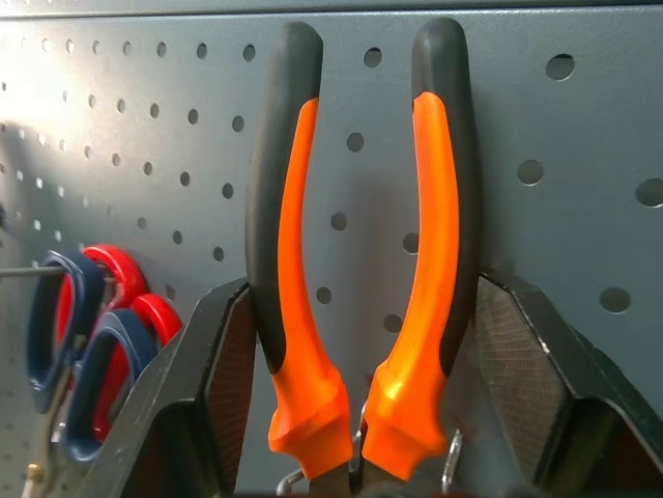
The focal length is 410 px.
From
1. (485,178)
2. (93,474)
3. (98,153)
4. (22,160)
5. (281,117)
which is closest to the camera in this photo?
(93,474)

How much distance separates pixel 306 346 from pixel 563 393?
47mm

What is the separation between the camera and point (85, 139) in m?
0.200

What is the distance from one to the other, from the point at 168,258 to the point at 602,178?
6.00 inches

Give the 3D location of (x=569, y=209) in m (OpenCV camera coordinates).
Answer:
(0.058, -0.009, 0.096)

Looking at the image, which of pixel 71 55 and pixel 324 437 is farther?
pixel 71 55

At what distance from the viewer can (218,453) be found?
0.066 metres

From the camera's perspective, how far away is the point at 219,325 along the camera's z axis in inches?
2.91

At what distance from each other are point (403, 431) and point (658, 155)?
0.080 meters

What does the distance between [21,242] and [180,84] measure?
17.0 cm

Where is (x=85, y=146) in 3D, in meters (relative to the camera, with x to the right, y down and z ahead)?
(-0.118, -0.049, 0.200)

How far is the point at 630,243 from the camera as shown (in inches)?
3.56

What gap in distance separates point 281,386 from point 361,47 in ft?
0.317

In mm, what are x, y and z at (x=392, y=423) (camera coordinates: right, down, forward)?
(14, 36, 83)

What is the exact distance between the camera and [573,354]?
6.5cm

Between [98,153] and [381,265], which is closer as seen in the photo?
[381,265]

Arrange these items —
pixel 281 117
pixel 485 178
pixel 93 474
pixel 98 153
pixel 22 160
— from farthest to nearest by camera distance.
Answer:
pixel 22 160
pixel 98 153
pixel 485 178
pixel 281 117
pixel 93 474

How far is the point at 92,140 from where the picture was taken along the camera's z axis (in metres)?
0.196

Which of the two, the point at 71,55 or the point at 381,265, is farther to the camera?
the point at 71,55

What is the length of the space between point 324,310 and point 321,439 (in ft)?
0.162

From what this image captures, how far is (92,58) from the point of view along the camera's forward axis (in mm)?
191

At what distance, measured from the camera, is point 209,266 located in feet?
0.515

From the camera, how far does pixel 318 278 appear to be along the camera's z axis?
0.133 meters
